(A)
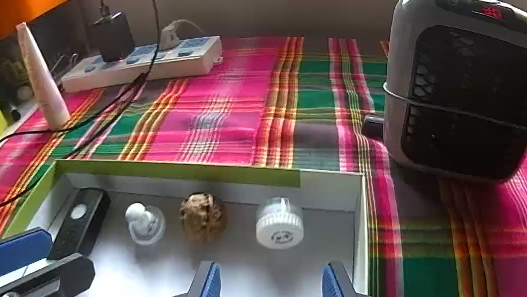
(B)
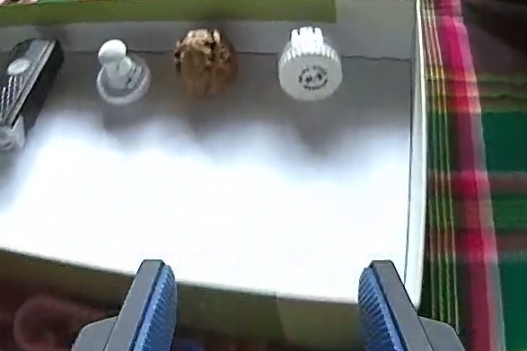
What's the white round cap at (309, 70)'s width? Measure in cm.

about 2.6 cm

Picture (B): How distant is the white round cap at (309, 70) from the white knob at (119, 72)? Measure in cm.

about 8.5 cm

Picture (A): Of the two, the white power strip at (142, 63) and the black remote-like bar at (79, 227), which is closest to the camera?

the black remote-like bar

